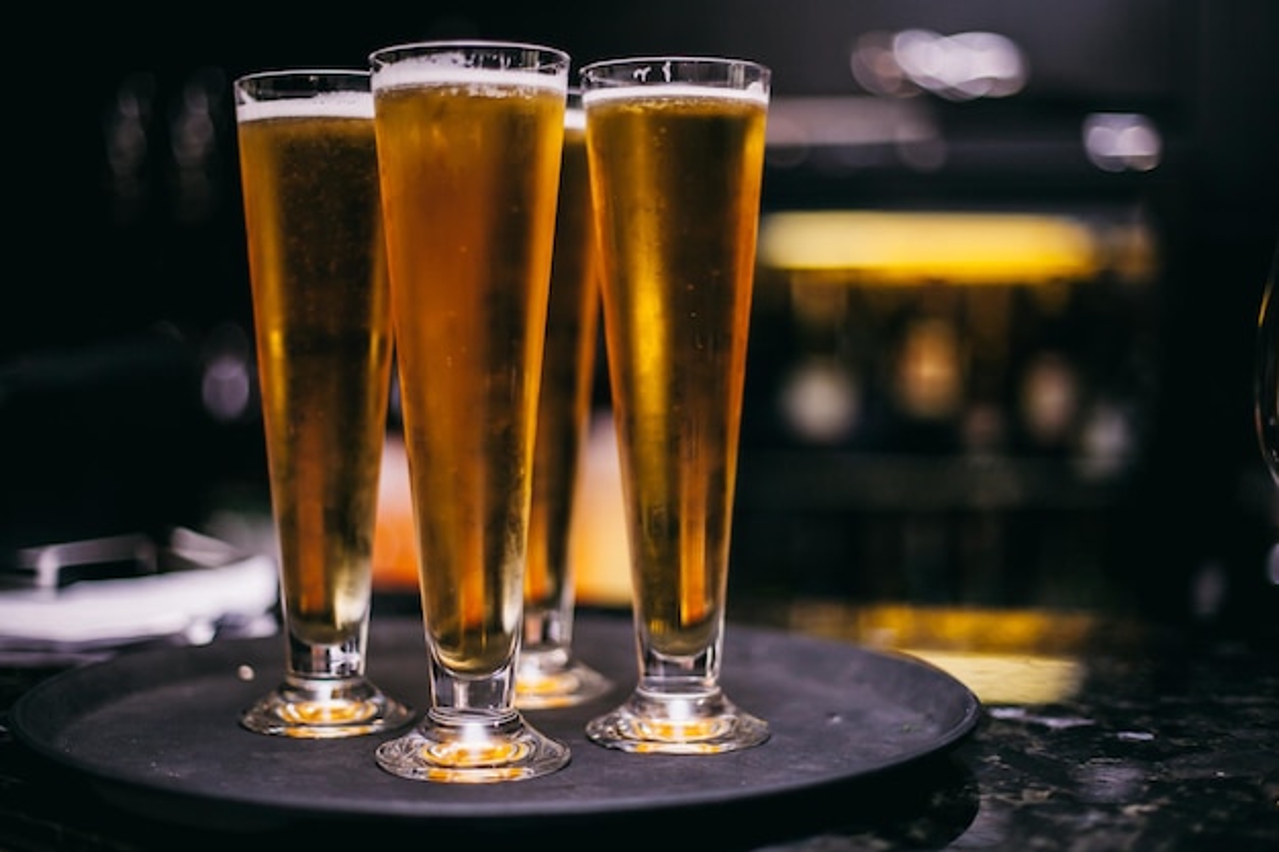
The distance from the camera to the black round tray is 78.2 centimetres.
Looking through the camera, the point at (428,117) is about 78.7 centimetres away.
Comparing the glass rim @ (464,45) with the point at (141,620), the object at greater depth is the point at (141,620).
Looking through the camera, the glass foot @ (472,748) is about 79.9 centimetres away.
The distance from the camera to the beer glass @ (468,372) is 79.1 centimetres.
The distance between the lens and the point at (417,297) is 79.5 centimetres.
The distance of the black round tray @ (338,779) from the beer glass @ (468,372) is about 13.8 centimetres.
The point at (571,393) appears at a camera distance of 97.9 centimetres.
